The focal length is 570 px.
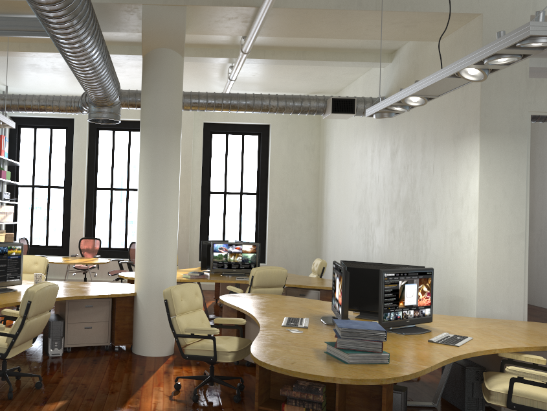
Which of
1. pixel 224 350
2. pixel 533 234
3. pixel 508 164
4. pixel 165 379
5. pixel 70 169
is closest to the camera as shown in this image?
pixel 224 350

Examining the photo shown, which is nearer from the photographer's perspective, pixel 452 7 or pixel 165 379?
pixel 165 379

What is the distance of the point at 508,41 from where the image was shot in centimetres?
418

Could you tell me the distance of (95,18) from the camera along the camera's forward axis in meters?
5.39

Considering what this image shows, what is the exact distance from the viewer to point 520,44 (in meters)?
4.12

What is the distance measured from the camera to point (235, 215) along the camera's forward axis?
71.1 feet

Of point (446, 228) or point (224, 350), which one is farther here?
point (446, 228)

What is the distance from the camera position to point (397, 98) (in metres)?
5.97

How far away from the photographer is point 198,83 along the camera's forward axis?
464 inches

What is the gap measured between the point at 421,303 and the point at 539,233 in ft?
31.5

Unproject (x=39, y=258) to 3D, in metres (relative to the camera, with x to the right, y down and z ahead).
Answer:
(-3.49, 0.80, 8.15)

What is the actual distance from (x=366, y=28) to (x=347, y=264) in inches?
127

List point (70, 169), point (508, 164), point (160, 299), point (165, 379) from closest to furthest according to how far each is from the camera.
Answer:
point (165, 379)
point (160, 299)
point (508, 164)
point (70, 169)

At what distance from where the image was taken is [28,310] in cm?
473

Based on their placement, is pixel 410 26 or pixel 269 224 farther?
pixel 269 224

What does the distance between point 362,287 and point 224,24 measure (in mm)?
3678

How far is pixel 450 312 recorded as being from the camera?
7703 mm

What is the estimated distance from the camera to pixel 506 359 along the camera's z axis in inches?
218

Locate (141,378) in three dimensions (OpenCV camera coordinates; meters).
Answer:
(-1.35, 1.79, 5.79)

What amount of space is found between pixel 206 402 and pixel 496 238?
3.93 metres

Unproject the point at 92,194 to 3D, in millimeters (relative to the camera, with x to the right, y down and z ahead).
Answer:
(-4263, -272, 13177)

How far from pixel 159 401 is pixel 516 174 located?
4809mm

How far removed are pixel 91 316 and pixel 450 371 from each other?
3.92 m
